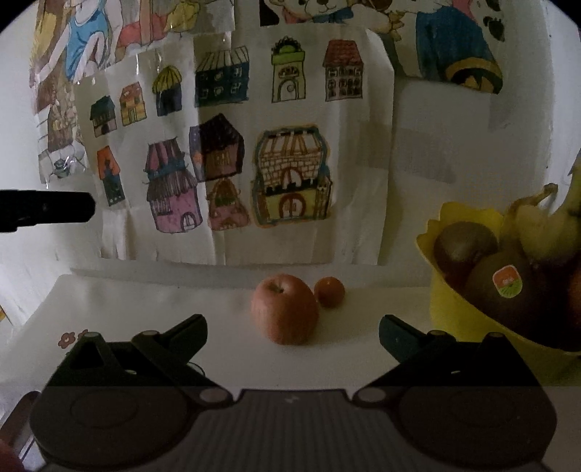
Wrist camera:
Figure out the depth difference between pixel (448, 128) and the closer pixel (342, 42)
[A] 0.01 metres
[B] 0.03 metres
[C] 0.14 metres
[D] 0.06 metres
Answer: [B] 0.03 metres
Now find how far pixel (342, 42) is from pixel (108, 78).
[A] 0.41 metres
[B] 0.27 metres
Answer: [B] 0.27 metres
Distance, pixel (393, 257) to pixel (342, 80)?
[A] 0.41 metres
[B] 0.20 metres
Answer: [B] 0.20 metres
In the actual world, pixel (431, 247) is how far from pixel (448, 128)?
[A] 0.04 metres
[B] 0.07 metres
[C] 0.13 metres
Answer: [C] 0.13 metres
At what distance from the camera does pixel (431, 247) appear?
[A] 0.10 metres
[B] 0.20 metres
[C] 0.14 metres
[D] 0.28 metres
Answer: [B] 0.20 metres
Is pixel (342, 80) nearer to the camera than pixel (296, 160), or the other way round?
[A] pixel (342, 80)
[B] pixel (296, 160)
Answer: [A] pixel (342, 80)
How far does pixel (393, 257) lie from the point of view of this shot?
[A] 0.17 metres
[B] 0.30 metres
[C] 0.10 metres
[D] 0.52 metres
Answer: [B] 0.30 metres
